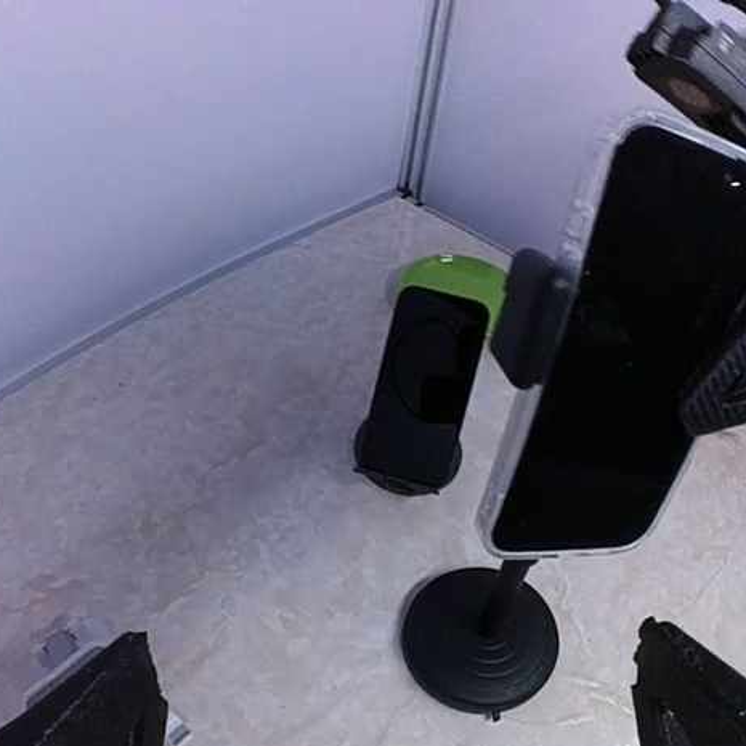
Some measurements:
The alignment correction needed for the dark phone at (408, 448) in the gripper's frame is 1.4 centimeters right and 14.5 centimeters down.
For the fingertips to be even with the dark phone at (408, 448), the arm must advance 30.4 centimeters.
